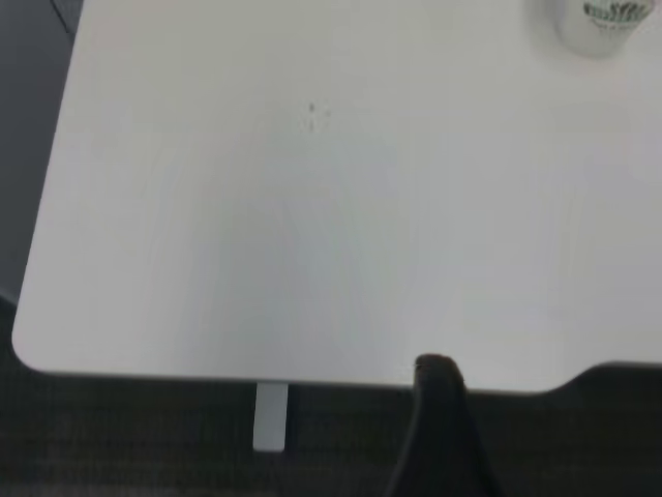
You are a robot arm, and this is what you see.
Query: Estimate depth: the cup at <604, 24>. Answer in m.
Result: 0.523 metres.
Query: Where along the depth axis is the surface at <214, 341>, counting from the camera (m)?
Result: 0.481 metres.
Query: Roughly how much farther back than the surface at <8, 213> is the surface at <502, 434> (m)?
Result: 0.388 metres.
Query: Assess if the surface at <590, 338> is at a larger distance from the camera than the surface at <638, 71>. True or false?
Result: False.
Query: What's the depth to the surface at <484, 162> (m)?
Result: 0.534 metres.
